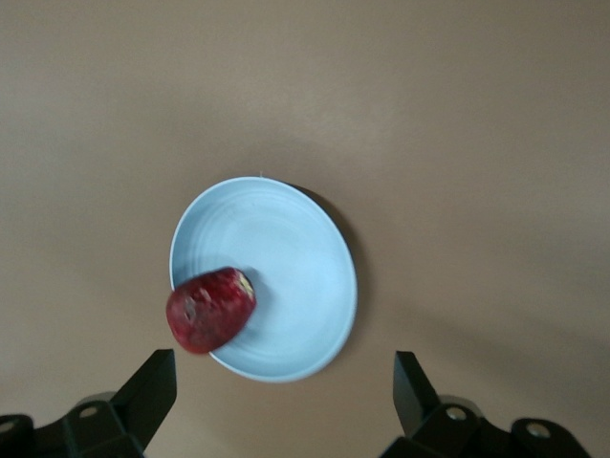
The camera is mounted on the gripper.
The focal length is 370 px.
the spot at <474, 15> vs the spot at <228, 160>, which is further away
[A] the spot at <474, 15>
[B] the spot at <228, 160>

B

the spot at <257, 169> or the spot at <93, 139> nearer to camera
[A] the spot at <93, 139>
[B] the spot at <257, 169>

B

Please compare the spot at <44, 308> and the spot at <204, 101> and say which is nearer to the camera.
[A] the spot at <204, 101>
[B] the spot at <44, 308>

A

